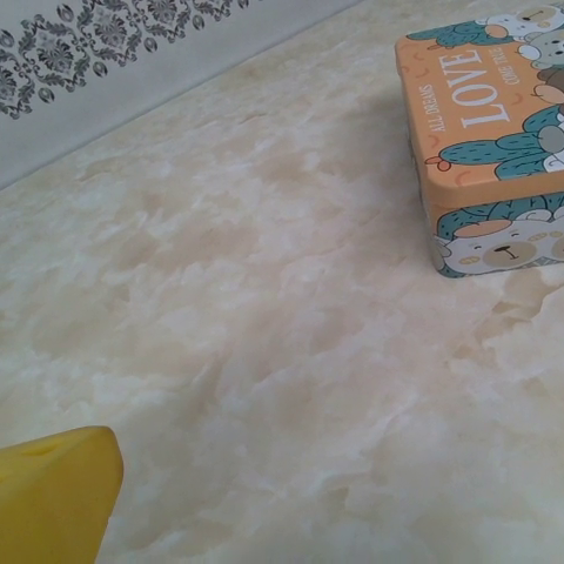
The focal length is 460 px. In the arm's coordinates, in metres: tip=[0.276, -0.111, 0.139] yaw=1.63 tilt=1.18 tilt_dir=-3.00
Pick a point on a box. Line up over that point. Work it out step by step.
Box: at (542, 129)
Spot straight below the gripper: below the image
Offset right in the image ~ 0.091 m
Offset up in the image ~ 0.179 m
Image right, in the arm's axes = (cos(yaw), sin(yaw)) = (cos(1.63), sin(1.63)) = (-0.059, 0.998)
Image up, in the arm's axes = (-sin(yaw), cos(yaw)) = (-0.998, -0.059)
Move = offset right * image right + offset up * image up = 0.091 * (-0.059, 0.998) + 0.179 * (-0.998, -0.059) = (-0.184, 0.080) m
New position = tip + move = (0.276, -0.111) + (-0.184, 0.080) = (0.092, -0.031) m
Length of the move = sqrt((-0.184)**2 + 0.080**2) = 0.201 m
Lined up before moving (within 0.02 m)? 0.201 >= 0.02, so no
